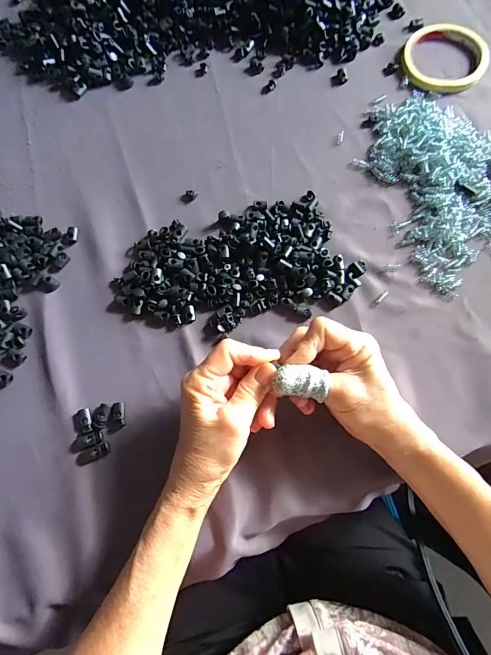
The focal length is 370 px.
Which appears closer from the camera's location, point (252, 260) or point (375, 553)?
point (252, 260)

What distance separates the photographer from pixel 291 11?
1.322 feet

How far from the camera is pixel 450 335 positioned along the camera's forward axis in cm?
35.3

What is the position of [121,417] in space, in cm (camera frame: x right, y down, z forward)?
(-10.7, 7.7, 31.8)

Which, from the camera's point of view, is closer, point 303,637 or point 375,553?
point 303,637

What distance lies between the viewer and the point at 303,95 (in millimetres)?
409

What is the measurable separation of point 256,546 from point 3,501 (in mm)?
215

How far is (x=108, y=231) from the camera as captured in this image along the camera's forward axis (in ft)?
1.180

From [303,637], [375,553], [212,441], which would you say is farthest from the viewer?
[375,553]

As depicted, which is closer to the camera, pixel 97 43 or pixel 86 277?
pixel 86 277

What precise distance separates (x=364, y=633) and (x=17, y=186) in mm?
518

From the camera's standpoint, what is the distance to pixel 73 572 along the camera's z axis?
0.291 meters

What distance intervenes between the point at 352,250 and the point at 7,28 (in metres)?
0.465

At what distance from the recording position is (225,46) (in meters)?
0.417

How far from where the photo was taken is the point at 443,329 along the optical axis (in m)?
0.353

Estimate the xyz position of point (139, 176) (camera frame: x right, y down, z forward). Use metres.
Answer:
(-0.111, -0.157, 0.377)

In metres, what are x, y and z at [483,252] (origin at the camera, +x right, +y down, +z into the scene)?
(0.237, -0.075, 0.373)

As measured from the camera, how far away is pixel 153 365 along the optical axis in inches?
13.13

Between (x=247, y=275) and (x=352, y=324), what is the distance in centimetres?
10.9

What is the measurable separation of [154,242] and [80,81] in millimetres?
211

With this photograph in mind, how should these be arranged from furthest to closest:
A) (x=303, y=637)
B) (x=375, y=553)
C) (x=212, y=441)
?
(x=375, y=553) → (x=303, y=637) → (x=212, y=441)

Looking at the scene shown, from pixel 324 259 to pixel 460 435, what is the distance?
196 millimetres

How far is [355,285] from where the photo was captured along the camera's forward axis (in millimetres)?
353
